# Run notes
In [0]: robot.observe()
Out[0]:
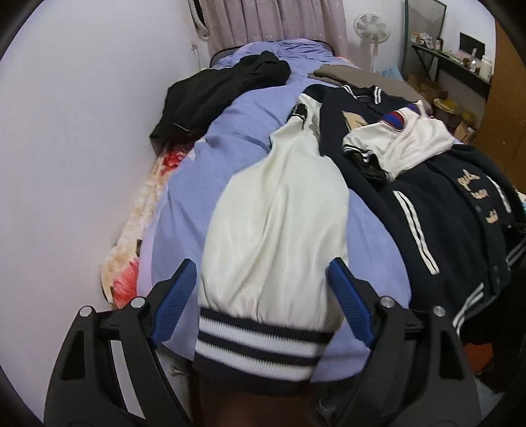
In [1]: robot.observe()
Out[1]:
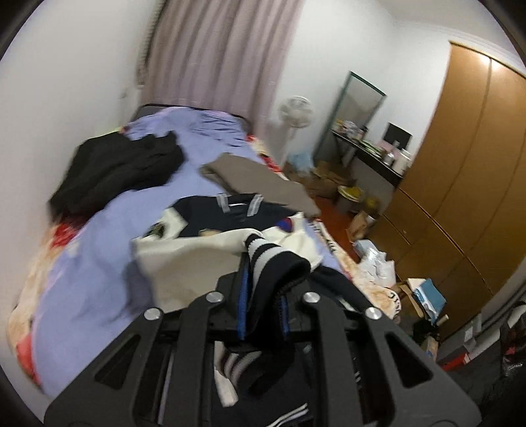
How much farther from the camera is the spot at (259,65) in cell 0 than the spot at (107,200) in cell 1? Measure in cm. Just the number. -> 10.3
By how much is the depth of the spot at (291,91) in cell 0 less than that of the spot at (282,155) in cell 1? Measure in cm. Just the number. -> 159.5
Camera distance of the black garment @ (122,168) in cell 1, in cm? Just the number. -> 55.3
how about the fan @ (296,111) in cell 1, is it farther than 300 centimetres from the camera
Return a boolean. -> False
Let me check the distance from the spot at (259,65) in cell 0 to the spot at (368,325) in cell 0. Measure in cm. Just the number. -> 74.7
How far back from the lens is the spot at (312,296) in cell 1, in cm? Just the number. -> 7.5
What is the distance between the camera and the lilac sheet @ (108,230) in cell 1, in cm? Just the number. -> 37.8
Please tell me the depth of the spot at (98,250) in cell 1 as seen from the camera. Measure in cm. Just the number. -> 32.6
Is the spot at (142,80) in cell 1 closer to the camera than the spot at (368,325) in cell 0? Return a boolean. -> False
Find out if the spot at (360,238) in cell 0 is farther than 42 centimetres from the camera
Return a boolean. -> False
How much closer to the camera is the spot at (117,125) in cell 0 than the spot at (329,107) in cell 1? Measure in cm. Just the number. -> 149.7
